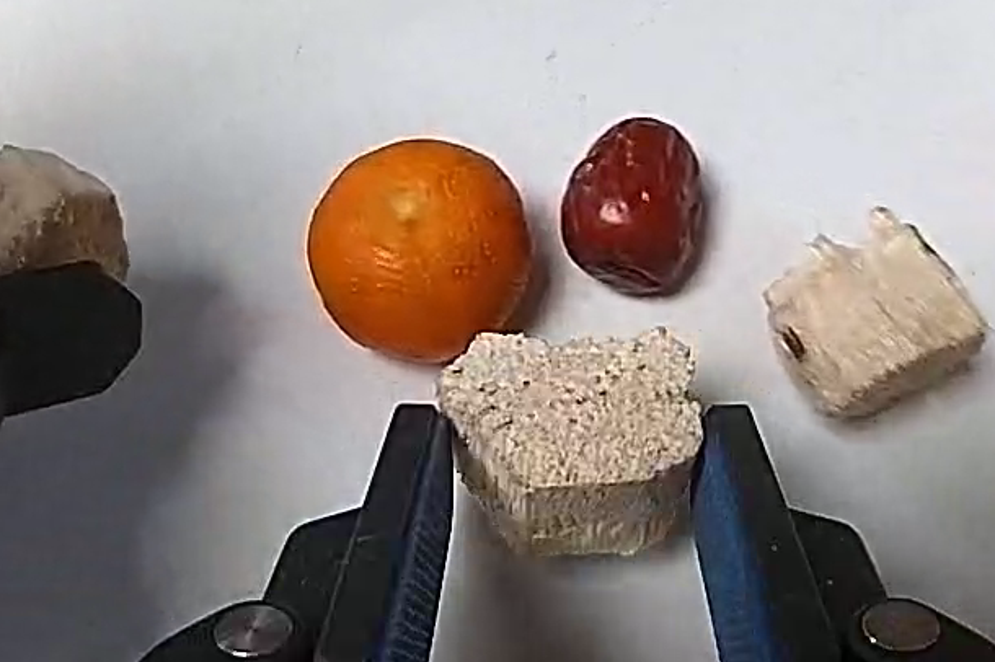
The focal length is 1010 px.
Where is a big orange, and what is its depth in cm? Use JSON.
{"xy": [420, 245], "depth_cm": 13.5}
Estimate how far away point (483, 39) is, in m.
0.191
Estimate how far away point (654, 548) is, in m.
0.133
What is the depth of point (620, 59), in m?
0.186
